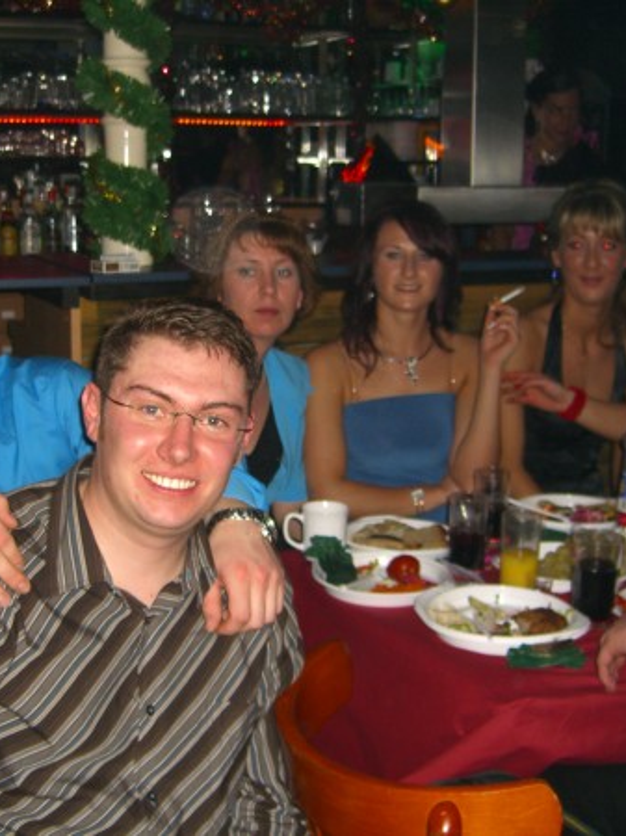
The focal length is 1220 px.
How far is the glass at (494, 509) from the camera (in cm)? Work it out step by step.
Edges: (487, 467), (492, 541)
True span ≈ 14.4 cm
Span in the image = √((492 - 487)² + (541 - 467)²) = 74 px
Distance = focal length · true span / span in the image = 1220 · 14.4 / 74 = 237.4 cm
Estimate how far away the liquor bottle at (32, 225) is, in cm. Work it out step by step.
Edges: (28, 195), (29, 256)
True span ≈ 25.5 cm
Span in the image = √((29 - 28)² + (256 - 195)²) = 61 px
Distance = focal length · true span / span in the image = 1220 · 25.5 / 61 = 510.0 cm
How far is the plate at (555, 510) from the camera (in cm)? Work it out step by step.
Edges: (507, 501), (614, 501)
True span ≈ 21.2 cm
Span in the image = 614 - 507 = 107 px
Distance = focal length · true span / span in the image = 1220 · 21.2 / 107 = 241.7 cm
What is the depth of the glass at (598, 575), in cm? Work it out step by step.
Edges: (598, 526), (597, 623)
True span ≈ 14.8 cm
Span in the image = √((598 - 597)² + (623 - 526)²) = 97 px
Distance = focal length · true span / span in the image = 1220 · 14.8 / 97 = 186.1 cm
